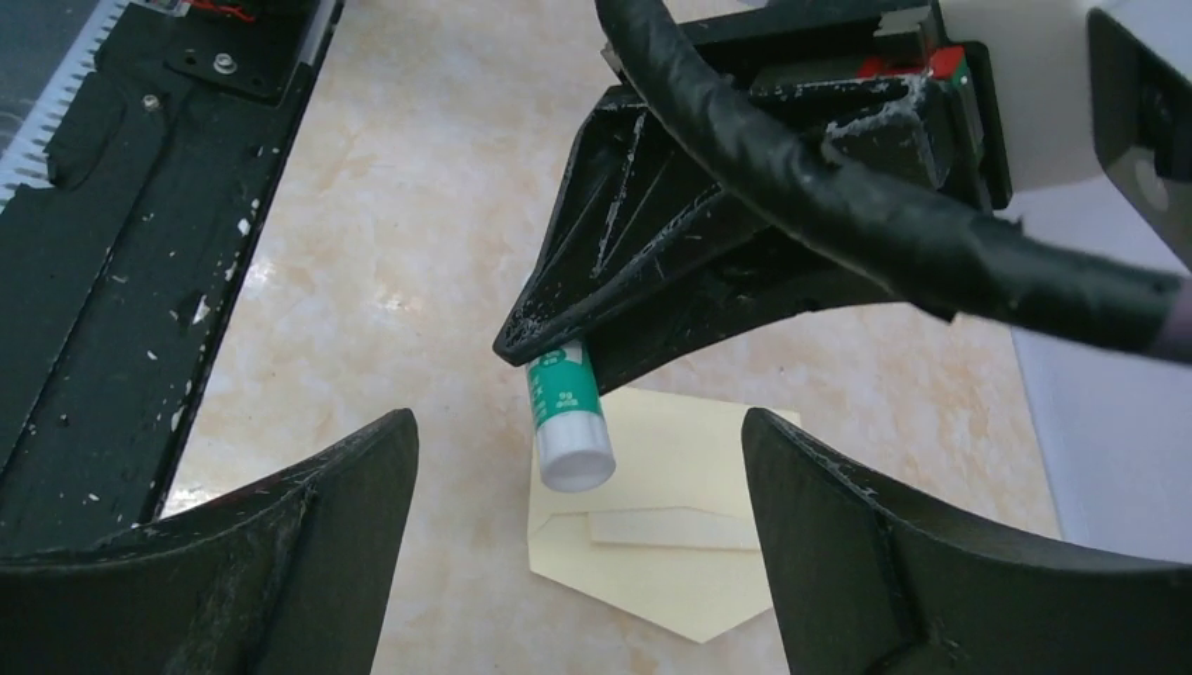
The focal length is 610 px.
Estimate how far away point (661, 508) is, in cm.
41.6
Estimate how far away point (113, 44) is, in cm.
38.8
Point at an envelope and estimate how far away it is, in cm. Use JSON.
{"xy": [647, 540], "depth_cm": 40.2}
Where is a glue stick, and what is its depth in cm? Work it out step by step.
Pixel: (577, 464)
Edge pixels: (548, 352), (583, 490)
Apparent span = sqrt((583 - 548)**2 + (490 - 352)**2) = 142 px
Actual span ~ 3.9 cm
Depth = focal length * actual span / apparent span = 610 * 3.9 / 142 = 16.8 cm
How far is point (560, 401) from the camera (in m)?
0.160
